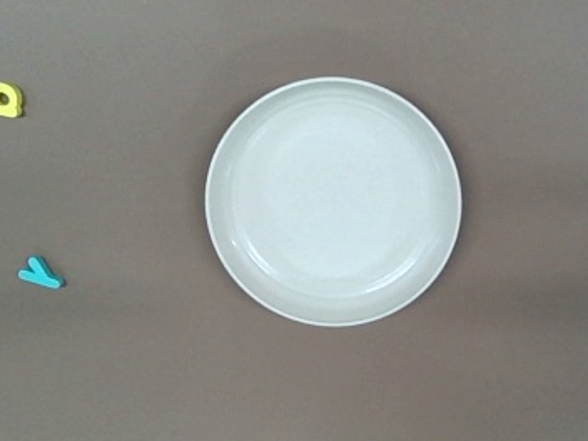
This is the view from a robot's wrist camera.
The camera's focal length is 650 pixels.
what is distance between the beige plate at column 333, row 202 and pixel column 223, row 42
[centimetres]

approx 14.8 centimetres

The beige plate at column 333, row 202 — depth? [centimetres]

It's about 52.1 centimetres away.

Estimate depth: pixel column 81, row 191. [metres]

Depth: 0.546 metres.

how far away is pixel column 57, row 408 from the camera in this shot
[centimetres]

It's about 60.7 centimetres away.

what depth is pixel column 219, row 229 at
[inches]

Around 20.5 inches.

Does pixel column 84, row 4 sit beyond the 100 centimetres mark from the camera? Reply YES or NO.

NO.

